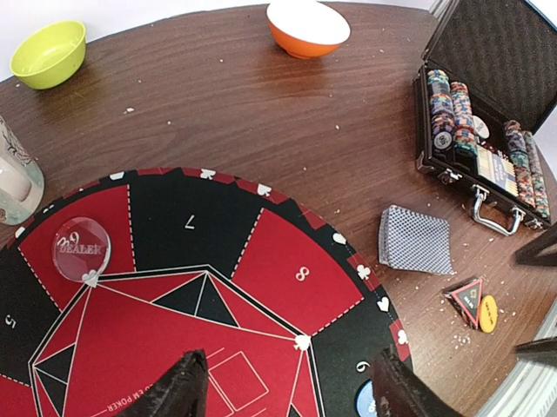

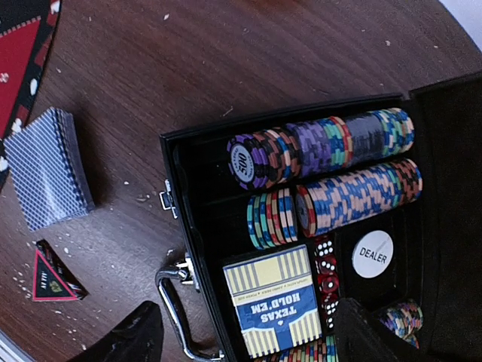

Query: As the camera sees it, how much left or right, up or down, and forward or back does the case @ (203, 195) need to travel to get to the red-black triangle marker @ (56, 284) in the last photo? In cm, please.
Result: 14.6 to the left; 8.6 down; 0.5 back
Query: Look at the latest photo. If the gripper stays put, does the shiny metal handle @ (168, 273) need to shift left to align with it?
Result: Nope.
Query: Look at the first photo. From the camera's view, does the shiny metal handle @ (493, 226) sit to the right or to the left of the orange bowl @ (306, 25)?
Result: right
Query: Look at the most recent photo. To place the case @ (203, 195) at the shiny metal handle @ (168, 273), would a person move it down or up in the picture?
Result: down
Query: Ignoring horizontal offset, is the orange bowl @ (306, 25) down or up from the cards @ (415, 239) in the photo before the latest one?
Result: up
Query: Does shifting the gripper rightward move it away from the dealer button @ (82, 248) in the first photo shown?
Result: Yep.
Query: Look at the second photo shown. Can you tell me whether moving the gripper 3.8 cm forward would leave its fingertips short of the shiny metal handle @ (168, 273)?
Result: Yep.
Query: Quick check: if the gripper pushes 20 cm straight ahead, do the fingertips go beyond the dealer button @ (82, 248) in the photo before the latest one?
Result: Yep.
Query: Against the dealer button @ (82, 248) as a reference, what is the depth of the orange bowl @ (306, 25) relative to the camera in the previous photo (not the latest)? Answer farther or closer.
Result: farther
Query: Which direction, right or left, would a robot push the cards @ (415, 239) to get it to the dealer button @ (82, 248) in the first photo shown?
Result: left
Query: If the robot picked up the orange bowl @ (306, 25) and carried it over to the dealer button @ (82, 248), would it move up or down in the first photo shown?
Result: down
